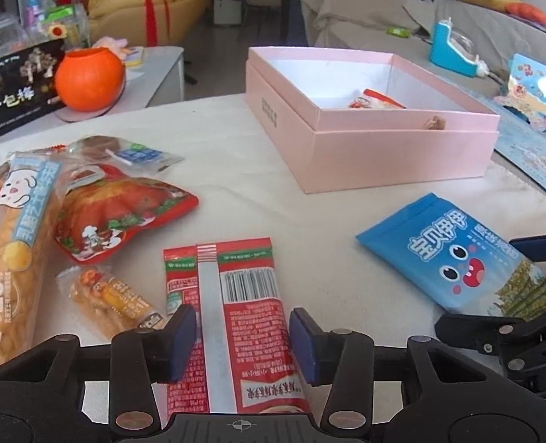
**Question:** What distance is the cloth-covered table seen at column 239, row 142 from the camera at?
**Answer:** The z-distance from the camera to the cloth-covered table seen at column 239, row 142 is 324 millimetres.

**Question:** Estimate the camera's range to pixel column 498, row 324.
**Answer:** Along the camera's viewing axis, pixel column 498, row 324 is 138 millimetres out.

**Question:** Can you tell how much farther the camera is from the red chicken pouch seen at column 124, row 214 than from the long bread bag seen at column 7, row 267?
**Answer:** Taking the long bread bag seen at column 7, row 267 as the reference, the red chicken pouch seen at column 124, row 214 is farther away by 77 millimetres.

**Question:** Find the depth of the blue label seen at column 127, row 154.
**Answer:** In camera coordinates, the blue label seen at column 127, row 154 has a depth of 283 millimetres.

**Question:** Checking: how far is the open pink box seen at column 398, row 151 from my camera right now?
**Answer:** The open pink box seen at column 398, row 151 is at a depth of 265 millimetres.

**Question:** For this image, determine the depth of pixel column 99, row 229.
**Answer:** Pixel column 99, row 229 sits 197 millimetres from the camera.

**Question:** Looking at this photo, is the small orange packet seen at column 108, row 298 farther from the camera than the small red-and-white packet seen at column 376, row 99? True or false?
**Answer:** false

